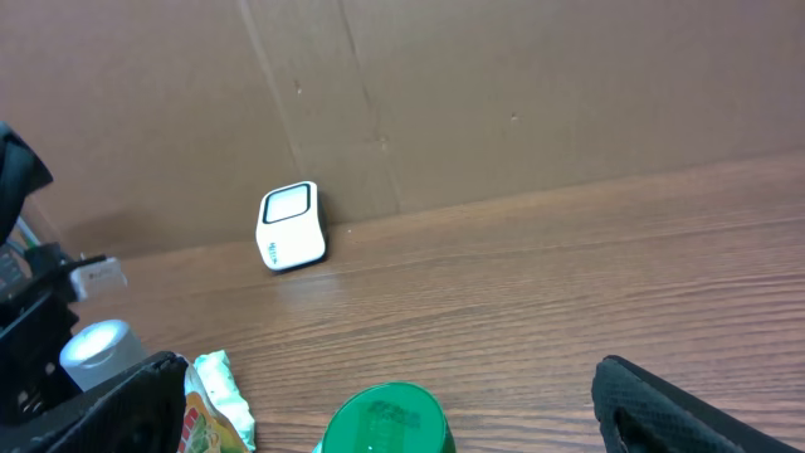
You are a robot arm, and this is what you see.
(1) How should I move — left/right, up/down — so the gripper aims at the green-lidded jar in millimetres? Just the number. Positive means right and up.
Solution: [-5, -108]
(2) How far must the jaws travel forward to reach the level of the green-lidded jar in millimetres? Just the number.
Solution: 77
